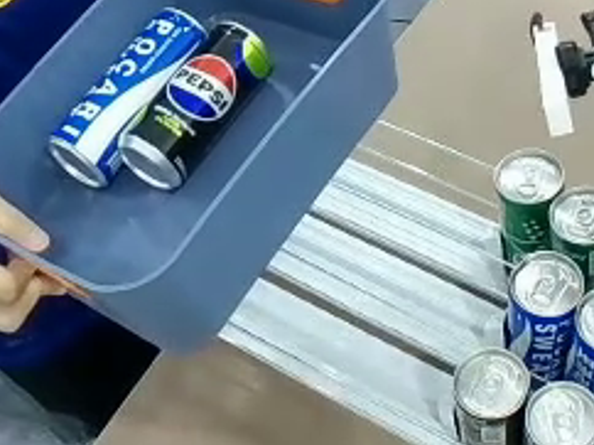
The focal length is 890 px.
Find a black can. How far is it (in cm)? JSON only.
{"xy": [214, 82], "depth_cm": 56.7}
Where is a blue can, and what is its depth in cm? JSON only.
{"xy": [84, 143], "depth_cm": 56.1}
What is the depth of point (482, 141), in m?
0.831
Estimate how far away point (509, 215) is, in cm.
65.4
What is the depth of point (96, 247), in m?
0.573
